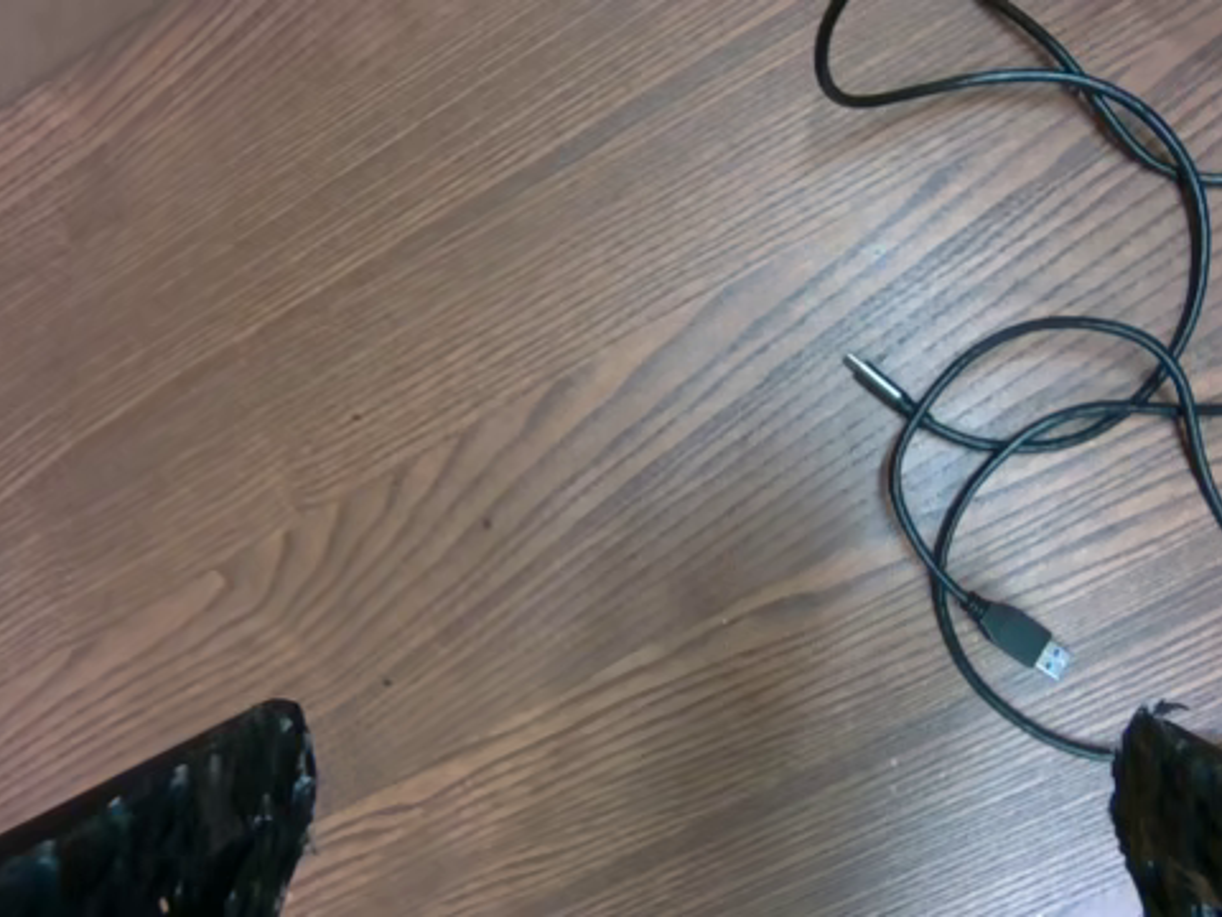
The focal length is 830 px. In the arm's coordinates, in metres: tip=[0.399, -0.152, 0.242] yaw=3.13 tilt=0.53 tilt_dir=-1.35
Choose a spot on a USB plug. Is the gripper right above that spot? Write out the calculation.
USB plug: pixel (1014, 632)
Going straight down, the gripper lands at: (803, 580)
Gap right in the picture ≈ 0.082 m
Gap up in the picture ≈ -0.017 m
Picture right, in the arm's axes = (cos(yaw), sin(yaw)) = (cos(3.13), sin(3.13)) = (-1.000, 0.012)
Picture up, in the arm's axes = (-sin(yaw), cos(yaw)) = (-0.012, -1.000)
Move = gap right × picture right + gap up × picture up = 0.082 × (-1.000, 0.012) + (-0.017) × (-0.012, -1.000) = (-0.082, 0.018) m
Target = tip + move = (0.399, -0.152) + (-0.082, 0.018) = (0.317, -0.134) m
Length of the move = √((-0.082)² + 0.018²) = 0.084 m
Lined up (within 0.02 m)? 0.084 ≥ 0.02, so no
